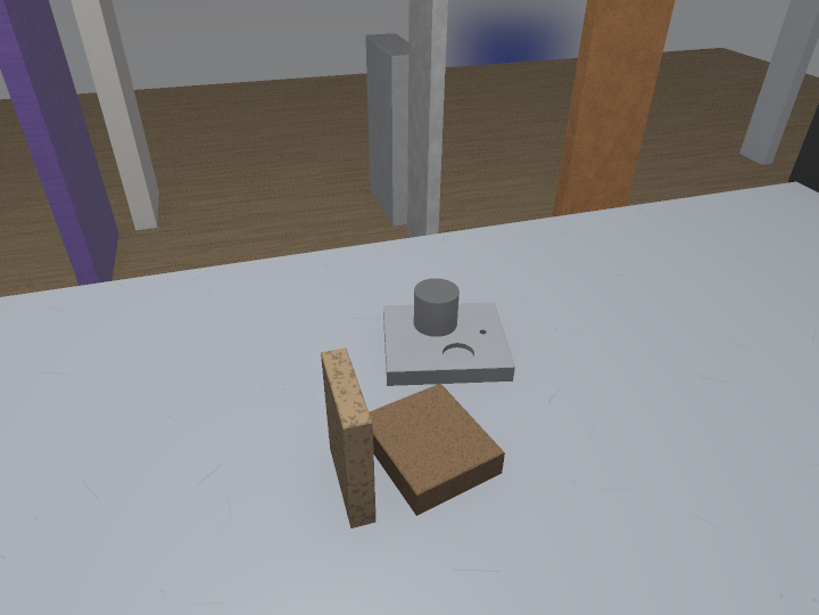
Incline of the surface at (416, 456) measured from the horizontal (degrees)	0
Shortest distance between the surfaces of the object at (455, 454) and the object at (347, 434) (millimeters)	9
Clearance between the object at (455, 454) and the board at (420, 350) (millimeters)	22
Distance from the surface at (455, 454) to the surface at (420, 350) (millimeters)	120
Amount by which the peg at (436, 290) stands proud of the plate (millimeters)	35
